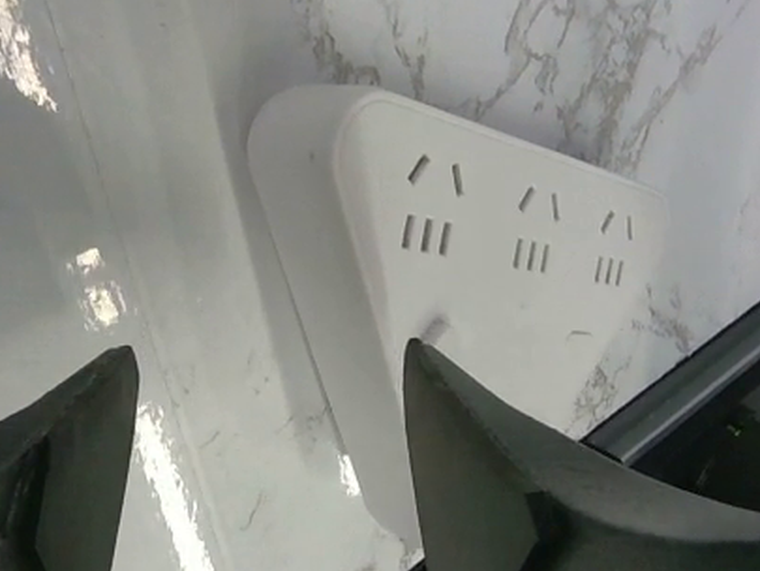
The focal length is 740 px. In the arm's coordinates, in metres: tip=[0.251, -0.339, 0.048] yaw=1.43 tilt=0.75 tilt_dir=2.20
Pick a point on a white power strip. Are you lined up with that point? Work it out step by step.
White power strip: at (425, 224)
Spot straight below the gripper: (179, 299)
Offset right in the picture ≈ 0.045 m
Offset up in the picture ≈ 0.020 m
Picture right, in the arm's axes = (cos(yaw), sin(yaw)) = (cos(1.43), sin(1.43)) = (0.140, 0.990)
Picture up, in the arm's axes = (-sin(yaw), cos(yaw)) = (-0.990, 0.140)
Move = offset right × picture right + offset up × picture up = 0.045 × (0.140, 0.990) + 0.020 × (-0.990, 0.140) = (-0.014, 0.047) m
New position = tip + move = (0.251, -0.339) + (-0.014, 0.047) = (0.237, -0.292) m
Length of the move = √((-0.014)² + 0.047²) = 0.049 m
Lined up (within 0.02 m)? 0.049 ≥ 0.02, so no
